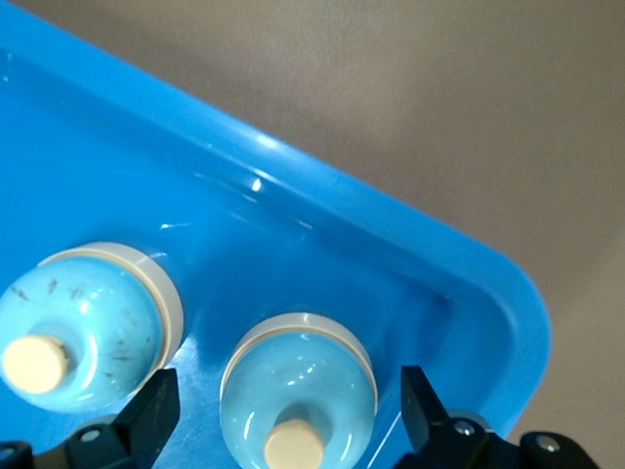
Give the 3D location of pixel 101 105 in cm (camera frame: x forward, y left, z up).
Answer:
(13.5, 7.7, 4.7)

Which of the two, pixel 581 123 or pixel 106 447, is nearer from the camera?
pixel 106 447

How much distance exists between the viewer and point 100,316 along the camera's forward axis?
0.13 meters

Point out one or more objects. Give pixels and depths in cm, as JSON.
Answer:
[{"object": "light blue bell", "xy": [298, 396], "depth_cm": 12.8}]

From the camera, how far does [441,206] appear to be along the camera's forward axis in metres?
0.16

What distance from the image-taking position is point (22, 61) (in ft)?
0.42

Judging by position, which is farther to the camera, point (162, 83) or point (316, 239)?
point (316, 239)

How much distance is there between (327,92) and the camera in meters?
0.15

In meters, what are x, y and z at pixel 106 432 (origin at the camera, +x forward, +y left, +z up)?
(0.106, 0.059, -0.056)

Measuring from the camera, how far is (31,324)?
0.12m

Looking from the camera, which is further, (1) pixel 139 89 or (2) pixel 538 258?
(2) pixel 538 258

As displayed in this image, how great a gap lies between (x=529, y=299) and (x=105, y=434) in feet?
0.46

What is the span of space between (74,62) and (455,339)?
0.17 meters

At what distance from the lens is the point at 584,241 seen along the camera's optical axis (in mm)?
158

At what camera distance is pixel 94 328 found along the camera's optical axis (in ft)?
0.42

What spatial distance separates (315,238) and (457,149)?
0.07 metres

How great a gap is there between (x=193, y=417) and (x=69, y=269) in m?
0.09

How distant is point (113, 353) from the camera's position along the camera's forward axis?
130 millimetres
